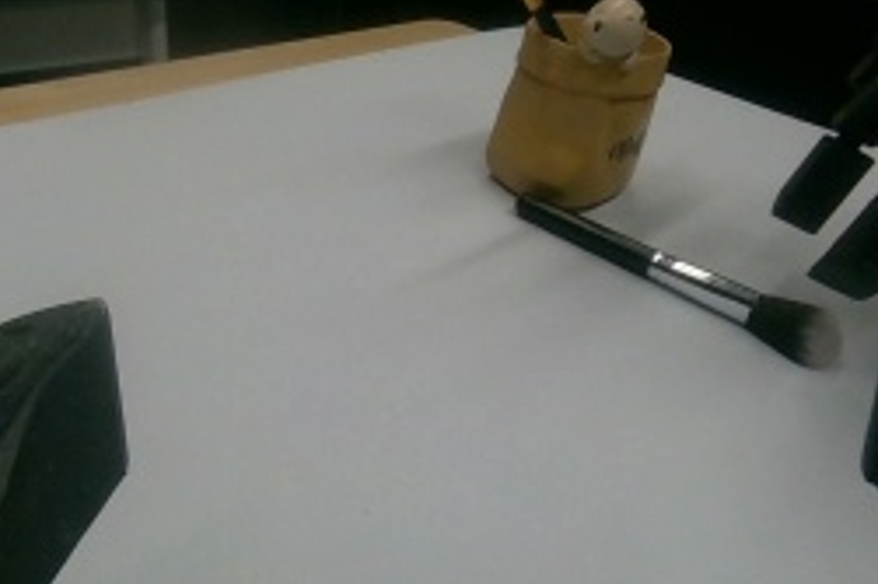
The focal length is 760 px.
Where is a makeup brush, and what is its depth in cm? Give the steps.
Pixel: (795, 326)
Edge pixels: (531, 197), (837, 350)
Size in the image = sqrt((837 - 531)**2 + (350 - 197)**2) = 342 px
Physical size ~ 14.5 cm
Depth = focal length * physical size / size in the image = 760 * 14.5 / 342 = 32.2 cm
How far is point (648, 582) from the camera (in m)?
0.20
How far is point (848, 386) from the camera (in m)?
0.29
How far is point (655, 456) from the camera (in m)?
0.25
